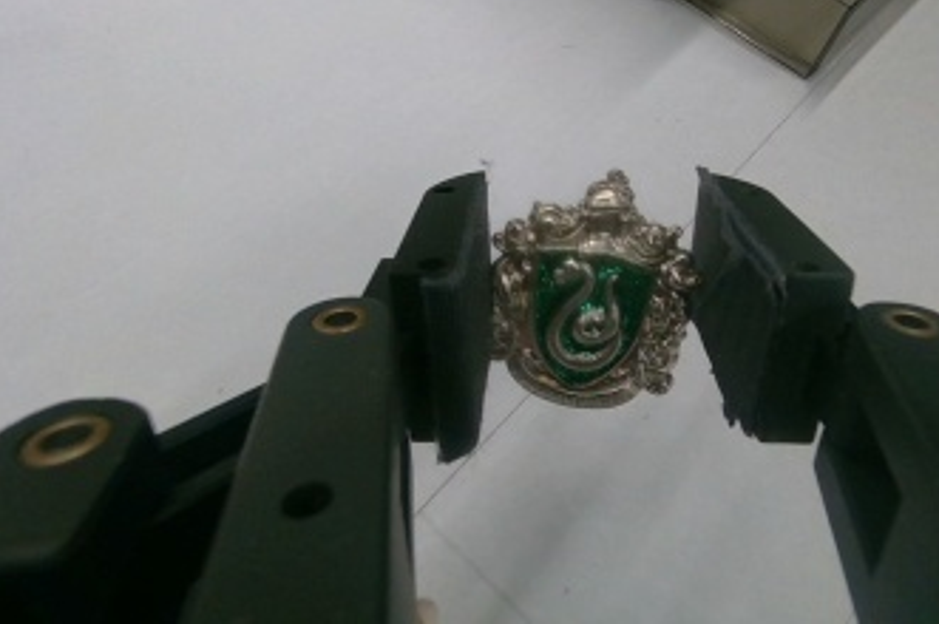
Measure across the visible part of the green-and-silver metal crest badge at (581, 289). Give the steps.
True size ≈ 3.0 cm
Endpoints: (495, 289), (690, 289)
Apparent size = 690 − 495 = 195 px
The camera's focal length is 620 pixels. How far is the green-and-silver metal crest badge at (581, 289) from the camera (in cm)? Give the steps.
Distance = focal length × true size / apparent size = 620 × 3.0 / 195 = 9.5 cm
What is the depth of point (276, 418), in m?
0.061
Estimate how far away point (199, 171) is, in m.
0.199
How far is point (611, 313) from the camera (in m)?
0.092
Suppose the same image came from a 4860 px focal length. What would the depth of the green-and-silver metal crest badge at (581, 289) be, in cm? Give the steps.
Distance = focal length × true size / apparent size = 4860 × 3.0 / 195 = 74.8 cm
